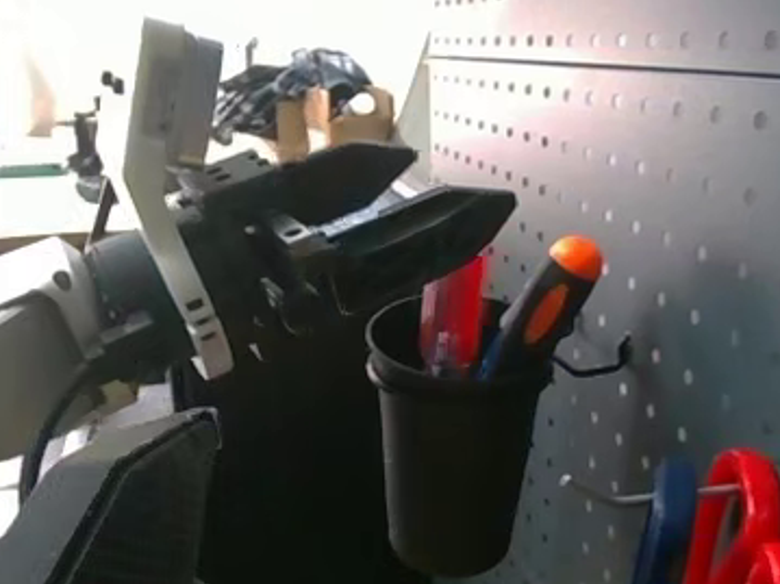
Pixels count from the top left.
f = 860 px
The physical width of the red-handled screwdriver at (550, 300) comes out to 1.0 in.
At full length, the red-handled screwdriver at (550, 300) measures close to 2.7 in.
